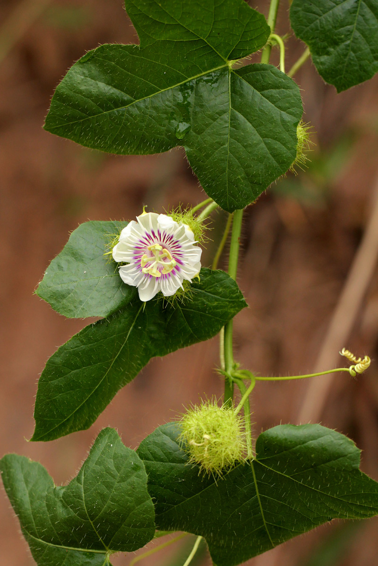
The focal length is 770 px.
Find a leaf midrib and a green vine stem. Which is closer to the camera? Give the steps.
Leaf midrib: pixel (141, 99), depth ≈ 32.7 cm
Green vine stem: pixel (228, 326), depth ≈ 36.1 cm
Comparison: 32.7 < 36.1
Closer: leaf midrib
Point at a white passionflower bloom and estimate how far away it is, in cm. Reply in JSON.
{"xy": [157, 255], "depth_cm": 33.4}
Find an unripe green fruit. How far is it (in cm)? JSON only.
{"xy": [213, 436], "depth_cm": 31.8}
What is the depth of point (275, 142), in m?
0.321
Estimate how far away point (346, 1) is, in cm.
32.5
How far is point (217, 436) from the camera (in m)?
0.319
